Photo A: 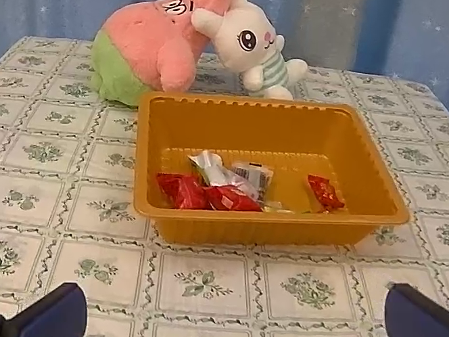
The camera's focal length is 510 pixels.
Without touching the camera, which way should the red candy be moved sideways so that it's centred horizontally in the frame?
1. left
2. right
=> 1
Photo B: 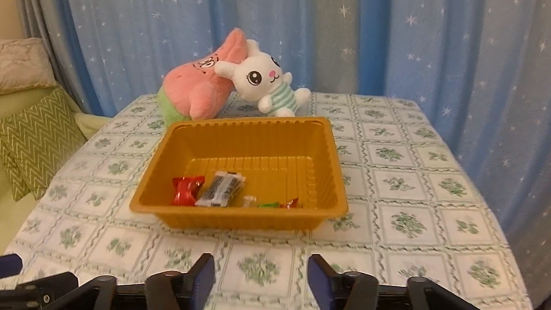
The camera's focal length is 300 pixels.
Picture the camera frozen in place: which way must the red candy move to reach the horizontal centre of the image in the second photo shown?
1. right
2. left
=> 1
